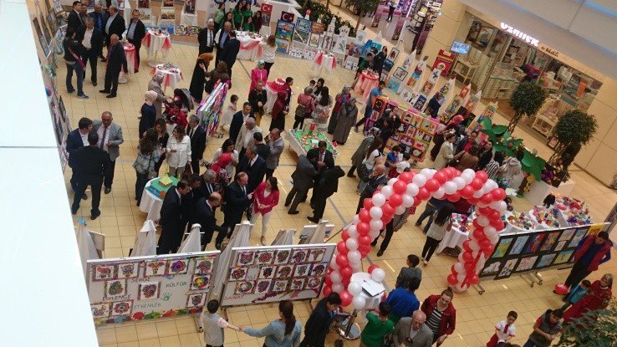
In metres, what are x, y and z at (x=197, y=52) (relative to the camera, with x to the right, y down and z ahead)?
(-3.33, -3.64, 16.18)

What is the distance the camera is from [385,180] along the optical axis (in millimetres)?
9727

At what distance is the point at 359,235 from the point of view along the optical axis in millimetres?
7956

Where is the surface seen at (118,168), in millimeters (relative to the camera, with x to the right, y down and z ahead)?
(-3595, -94, 10189)

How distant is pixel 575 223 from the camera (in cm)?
1104

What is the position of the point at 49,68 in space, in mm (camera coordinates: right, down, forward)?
(-4909, -1983, 10253)

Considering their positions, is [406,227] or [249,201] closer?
[249,201]

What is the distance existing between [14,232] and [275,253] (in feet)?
19.0

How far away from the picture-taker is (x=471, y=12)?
19.8 m

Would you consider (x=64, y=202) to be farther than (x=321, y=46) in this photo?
No

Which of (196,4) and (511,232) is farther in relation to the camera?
(196,4)

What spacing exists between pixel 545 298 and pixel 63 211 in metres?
10.4

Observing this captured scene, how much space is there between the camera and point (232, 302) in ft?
25.6

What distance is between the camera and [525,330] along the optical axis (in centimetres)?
947

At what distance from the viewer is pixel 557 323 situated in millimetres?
7723

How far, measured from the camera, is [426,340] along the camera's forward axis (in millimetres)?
6808

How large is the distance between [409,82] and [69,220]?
16.2 meters

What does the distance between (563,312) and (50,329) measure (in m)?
9.75

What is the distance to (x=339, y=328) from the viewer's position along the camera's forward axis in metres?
7.98

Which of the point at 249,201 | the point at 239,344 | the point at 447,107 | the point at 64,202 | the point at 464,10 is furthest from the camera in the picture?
the point at 464,10

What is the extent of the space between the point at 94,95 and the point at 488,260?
9.14m

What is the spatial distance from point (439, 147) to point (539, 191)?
9.08 ft

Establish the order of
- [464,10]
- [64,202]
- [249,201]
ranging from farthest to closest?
[464,10] → [249,201] → [64,202]
